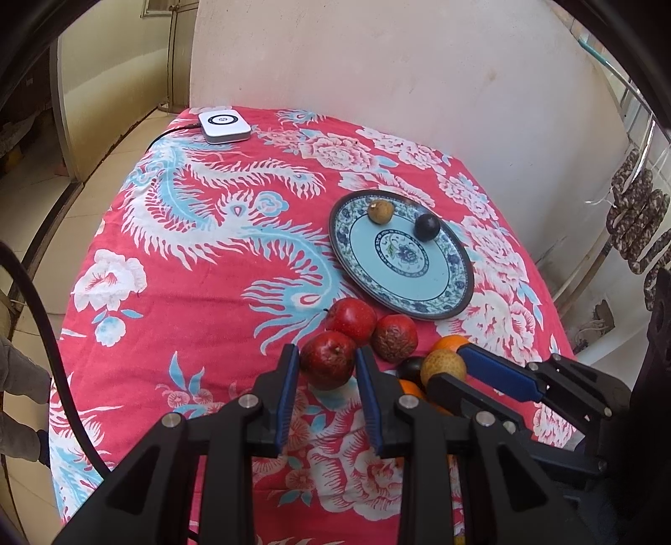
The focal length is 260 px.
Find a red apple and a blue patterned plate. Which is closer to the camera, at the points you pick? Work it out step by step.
Red apple: pixel (350, 317), depth: about 14.8 cm
Blue patterned plate: pixel (425, 281), depth: about 21.3 cm
Depths: 14.8 < 21.3
Closer: red apple
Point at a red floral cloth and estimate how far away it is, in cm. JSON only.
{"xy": [210, 266], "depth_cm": 17.2}
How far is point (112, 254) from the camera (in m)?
0.153
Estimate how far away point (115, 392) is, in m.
0.107
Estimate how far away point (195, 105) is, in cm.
31.1
